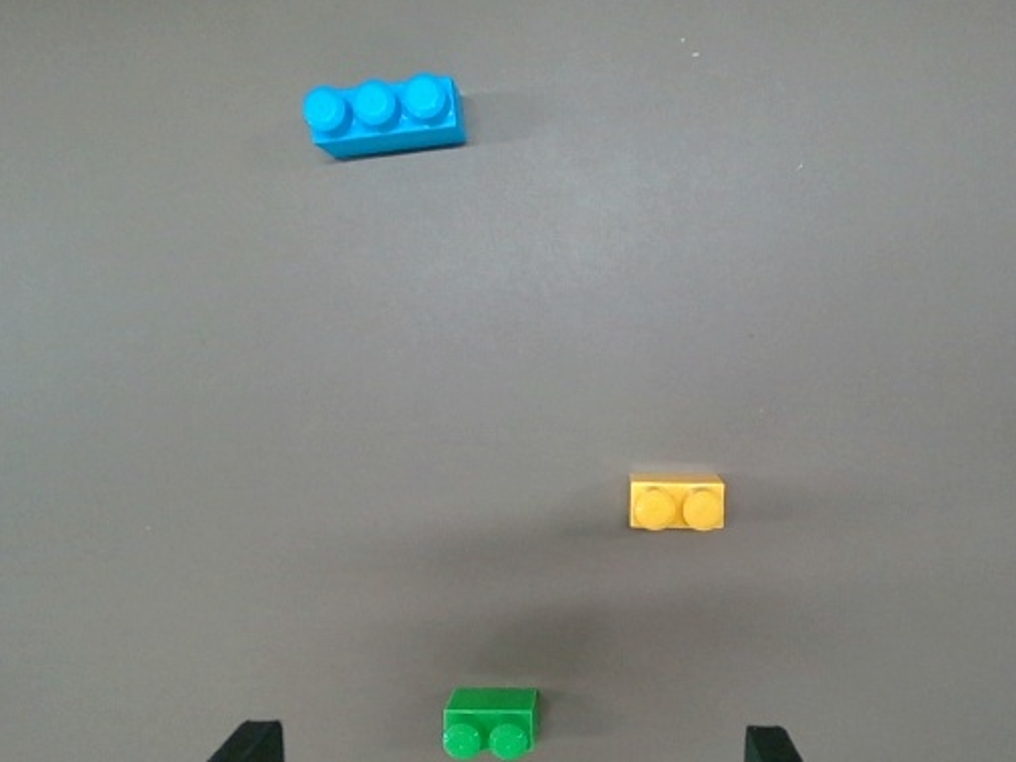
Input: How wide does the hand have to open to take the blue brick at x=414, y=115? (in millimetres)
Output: 46
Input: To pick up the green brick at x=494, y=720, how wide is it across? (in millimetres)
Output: 65
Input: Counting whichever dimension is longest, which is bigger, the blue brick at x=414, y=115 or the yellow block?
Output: blue brick
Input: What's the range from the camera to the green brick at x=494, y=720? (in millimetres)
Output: 544
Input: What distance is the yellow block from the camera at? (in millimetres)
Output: 513
